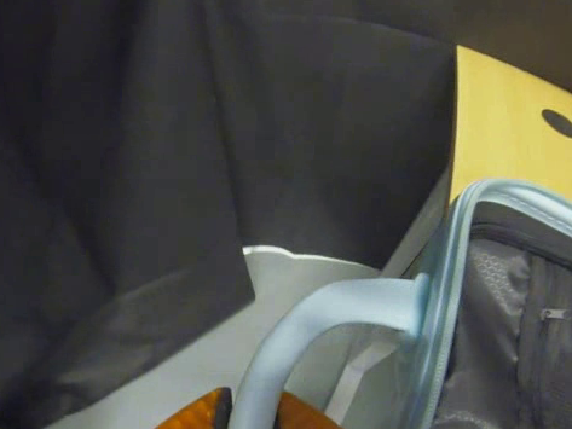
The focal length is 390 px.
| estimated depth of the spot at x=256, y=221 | 86.9 cm |
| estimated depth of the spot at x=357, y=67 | 53.0 cm |
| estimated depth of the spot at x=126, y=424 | 68.4 cm |
